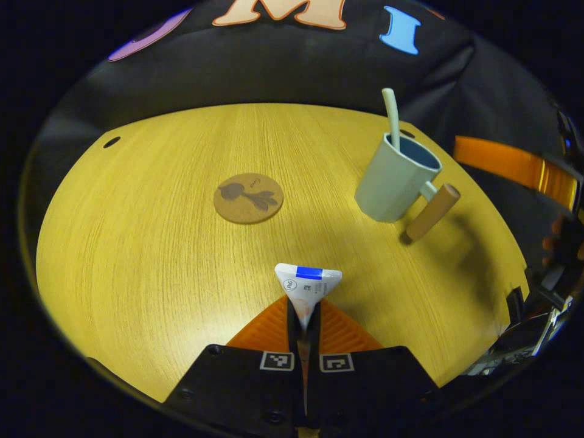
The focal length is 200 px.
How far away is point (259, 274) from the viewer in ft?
0.543

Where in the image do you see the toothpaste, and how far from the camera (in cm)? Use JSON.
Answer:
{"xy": [308, 282], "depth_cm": 11.5}

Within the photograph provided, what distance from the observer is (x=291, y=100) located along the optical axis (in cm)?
48.5

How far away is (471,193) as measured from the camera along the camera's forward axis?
33.5cm

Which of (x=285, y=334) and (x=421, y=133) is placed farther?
(x=421, y=133)

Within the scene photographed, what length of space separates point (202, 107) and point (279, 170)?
1.295 ft

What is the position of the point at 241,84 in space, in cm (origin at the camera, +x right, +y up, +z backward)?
(-14.9, 41.3, -39.7)

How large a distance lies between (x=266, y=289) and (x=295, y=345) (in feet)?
0.273

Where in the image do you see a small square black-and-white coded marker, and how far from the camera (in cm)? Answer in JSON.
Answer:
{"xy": [275, 360], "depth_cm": 6.0}

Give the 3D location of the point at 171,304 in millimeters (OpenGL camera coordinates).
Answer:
(-110, -85, -134)

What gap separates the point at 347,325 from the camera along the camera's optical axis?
0.316 ft

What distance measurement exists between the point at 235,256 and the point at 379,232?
0.167 m

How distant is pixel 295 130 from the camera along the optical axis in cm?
36.0

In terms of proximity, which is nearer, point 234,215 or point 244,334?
point 244,334

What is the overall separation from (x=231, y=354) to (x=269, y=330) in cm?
3.4

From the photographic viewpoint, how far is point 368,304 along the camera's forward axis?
0.157 meters

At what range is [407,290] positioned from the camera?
0.169 metres

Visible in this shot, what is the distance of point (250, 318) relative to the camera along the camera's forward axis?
13.9cm

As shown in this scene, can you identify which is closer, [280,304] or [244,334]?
[244,334]
